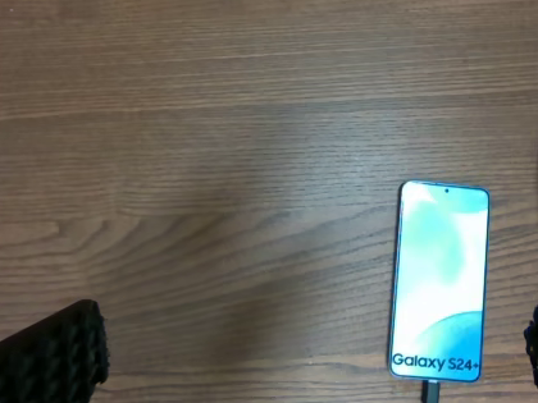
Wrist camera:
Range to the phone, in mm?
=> around 341 mm
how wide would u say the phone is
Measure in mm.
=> around 75 mm
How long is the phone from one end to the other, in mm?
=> around 158 mm
